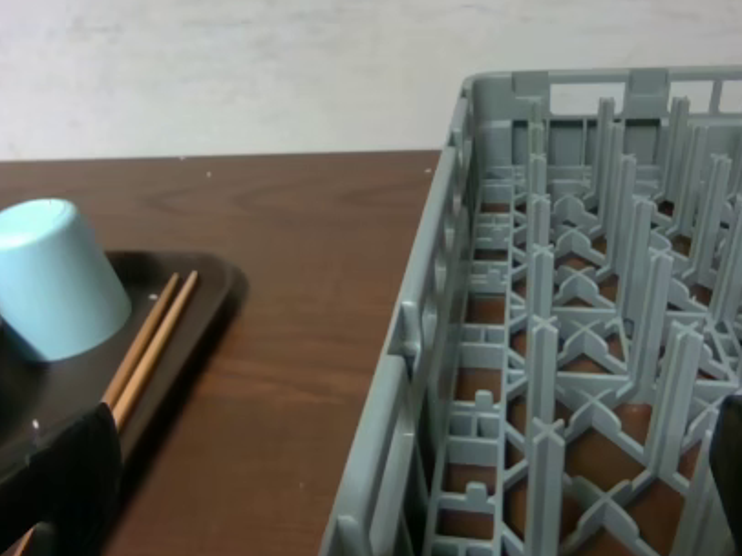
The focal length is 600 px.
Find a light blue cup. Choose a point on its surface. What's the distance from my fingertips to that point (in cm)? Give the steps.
Where the fingertips would meet: pixel (410, 451), depth ≈ 9.5 cm
Light blue cup: pixel (61, 299), depth ≈ 35.8 cm
Ahead = object depth - fingertip depth = 35.8 - 9.5 = 26.3 cm
Right of the fingertips ≈ -21.2 cm
Down from the fingertips ≈ 0.5 cm
Distance = √(ahead² + right² + down²) = √(26.3² + (-21.2)² + 0.5²) = 33.8 cm
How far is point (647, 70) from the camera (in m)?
0.468
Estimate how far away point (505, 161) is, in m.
0.522
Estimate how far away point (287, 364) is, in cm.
35.7
